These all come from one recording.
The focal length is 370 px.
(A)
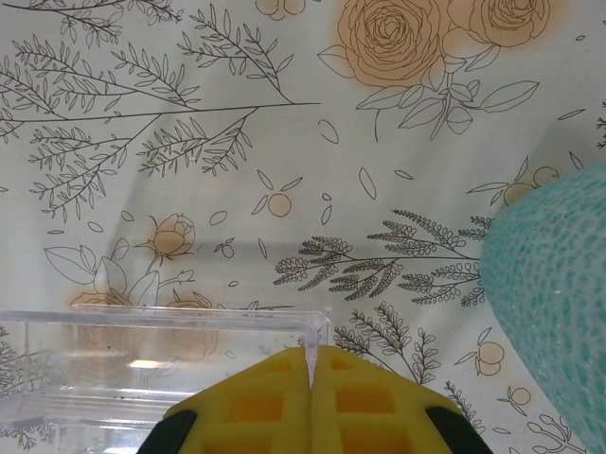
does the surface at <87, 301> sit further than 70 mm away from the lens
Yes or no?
yes

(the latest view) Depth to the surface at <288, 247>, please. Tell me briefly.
About 146 mm from the camera.

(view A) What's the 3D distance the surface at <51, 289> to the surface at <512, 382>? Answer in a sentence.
I'd say 195 mm.

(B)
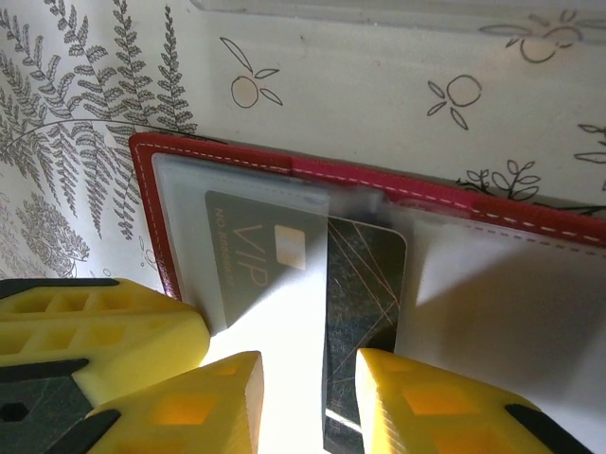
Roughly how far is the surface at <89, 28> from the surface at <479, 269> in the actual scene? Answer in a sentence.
I get 131 mm.

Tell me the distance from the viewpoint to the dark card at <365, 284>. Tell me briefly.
Approximately 84 mm.

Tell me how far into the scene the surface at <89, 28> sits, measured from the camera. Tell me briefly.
Approximately 114 mm.

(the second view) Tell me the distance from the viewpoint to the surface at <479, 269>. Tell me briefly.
Maybe 73 mm.

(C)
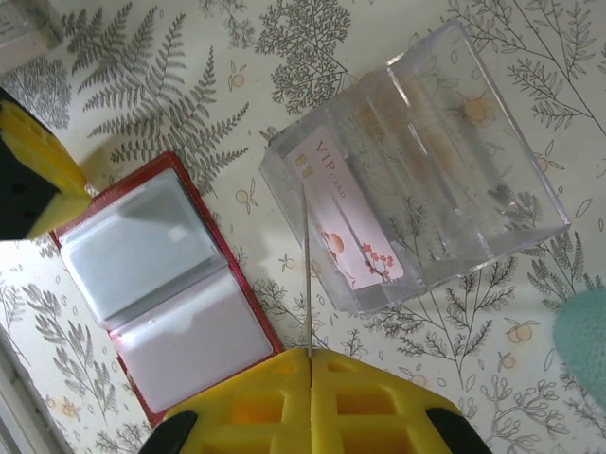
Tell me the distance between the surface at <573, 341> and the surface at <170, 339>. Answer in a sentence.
The distance is about 231 mm.

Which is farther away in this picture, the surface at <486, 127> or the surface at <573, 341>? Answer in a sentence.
The surface at <486, 127> lies farther out.

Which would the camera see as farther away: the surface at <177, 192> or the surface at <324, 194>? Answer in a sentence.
The surface at <177, 192> sits farther back.

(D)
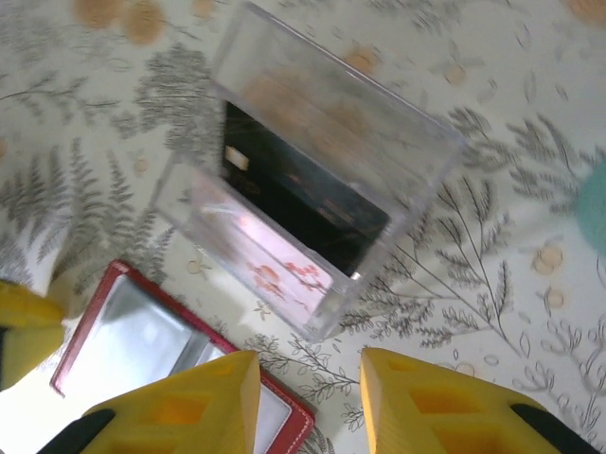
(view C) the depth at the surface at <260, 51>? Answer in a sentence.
Its depth is about 230 mm.

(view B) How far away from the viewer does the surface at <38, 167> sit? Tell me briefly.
Close to 173 mm.

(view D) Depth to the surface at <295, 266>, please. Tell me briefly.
Looks like 174 mm.

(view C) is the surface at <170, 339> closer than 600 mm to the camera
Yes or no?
yes

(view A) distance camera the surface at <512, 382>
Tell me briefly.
Approximately 141 mm.

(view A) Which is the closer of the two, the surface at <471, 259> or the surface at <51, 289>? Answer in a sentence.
It's the surface at <471, 259>.

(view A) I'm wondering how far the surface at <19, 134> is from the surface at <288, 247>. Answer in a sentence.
I'd say 126 mm.

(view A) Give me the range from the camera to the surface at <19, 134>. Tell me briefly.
Around 156 mm.

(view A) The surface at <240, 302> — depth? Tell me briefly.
Roughly 151 mm from the viewpoint.

